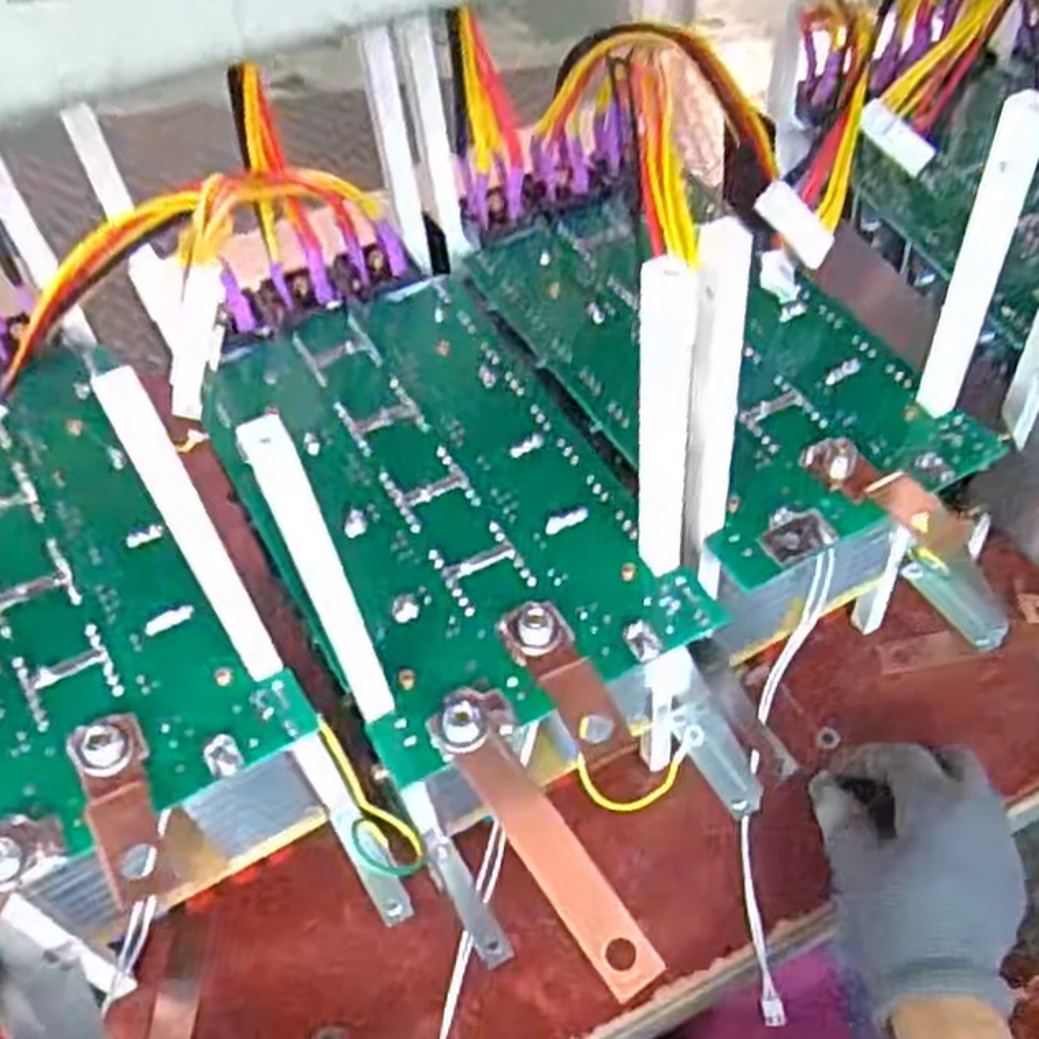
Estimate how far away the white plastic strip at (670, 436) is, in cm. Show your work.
Opposite edges: (666, 256), (666, 574)
Physical size ≈ 10.5 cm
Size in the image = 574 - 256 = 318 px
Focal length ≈ 1060 px
Depth = focal length × physical size / size in the image = 1060 × 10.5 / 318 = 35.0 cm
